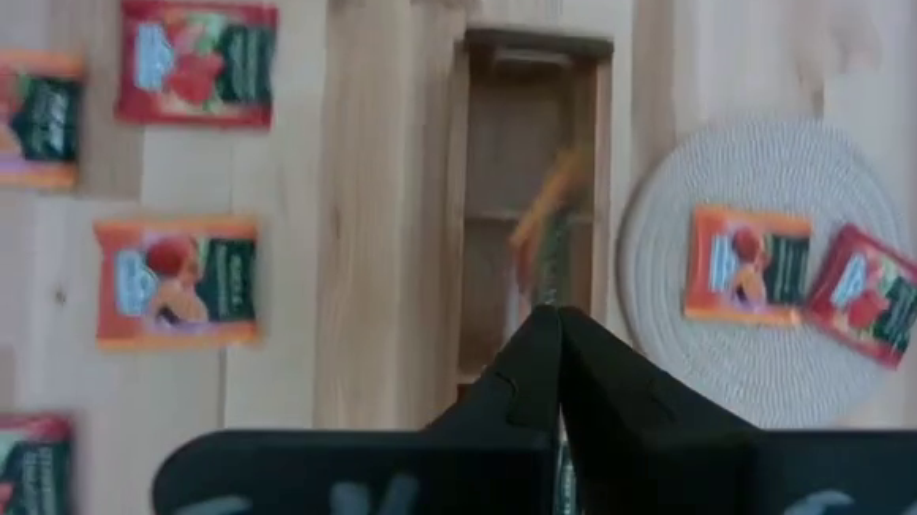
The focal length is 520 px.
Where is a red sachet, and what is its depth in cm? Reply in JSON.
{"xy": [873, 286], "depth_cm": 31.4}
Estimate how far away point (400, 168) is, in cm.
28.2
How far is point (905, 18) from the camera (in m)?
0.340
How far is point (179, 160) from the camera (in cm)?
26.3
